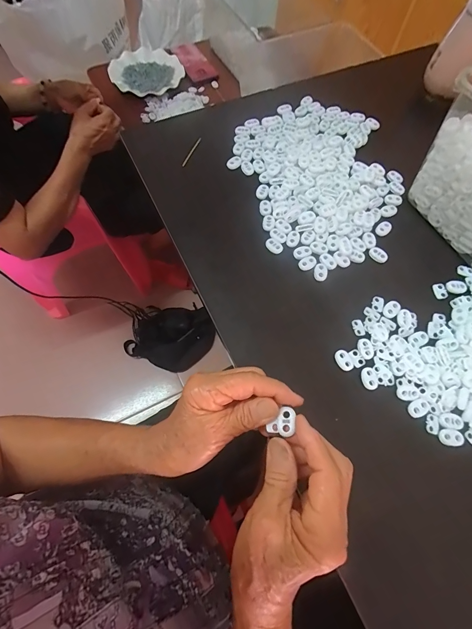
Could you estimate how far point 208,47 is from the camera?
2.945 feet

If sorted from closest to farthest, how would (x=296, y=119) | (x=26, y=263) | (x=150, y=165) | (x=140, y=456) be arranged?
(x=140, y=456) < (x=296, y=119) < (x=150, y=165) < (x=26, y=263)

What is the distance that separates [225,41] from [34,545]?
1122 mm

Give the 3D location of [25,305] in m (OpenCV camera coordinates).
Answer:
(-1.327, -0.058, 1.971)

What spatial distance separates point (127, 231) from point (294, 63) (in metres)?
0.571

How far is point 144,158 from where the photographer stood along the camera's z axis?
0.536m

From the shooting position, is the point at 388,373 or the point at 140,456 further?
the point at 388,373

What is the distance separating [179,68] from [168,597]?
106.6 centimetres

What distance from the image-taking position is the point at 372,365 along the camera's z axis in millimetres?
330

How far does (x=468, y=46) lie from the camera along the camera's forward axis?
0.445m

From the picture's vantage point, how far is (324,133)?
45.4 centimetres

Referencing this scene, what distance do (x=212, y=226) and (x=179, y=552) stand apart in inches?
21.06

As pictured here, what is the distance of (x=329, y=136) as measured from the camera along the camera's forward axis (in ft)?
1.481

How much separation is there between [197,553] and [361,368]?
0.838ft

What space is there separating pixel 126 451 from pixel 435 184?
17.25 inches

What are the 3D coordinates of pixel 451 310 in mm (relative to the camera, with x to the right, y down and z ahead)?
(246, -4, 356)

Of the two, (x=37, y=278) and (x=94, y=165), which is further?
(x=37, y=278)

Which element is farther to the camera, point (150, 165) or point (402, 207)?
point (150, 165)

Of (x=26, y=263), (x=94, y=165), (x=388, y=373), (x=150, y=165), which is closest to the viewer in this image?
(x=388, y=373)

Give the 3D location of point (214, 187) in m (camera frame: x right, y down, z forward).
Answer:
(-0.040, -0.240, 0.591)

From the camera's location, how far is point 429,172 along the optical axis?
37.0 centimetres

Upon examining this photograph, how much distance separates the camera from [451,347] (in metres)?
0.333

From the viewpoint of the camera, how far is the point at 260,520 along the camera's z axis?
0.677ft
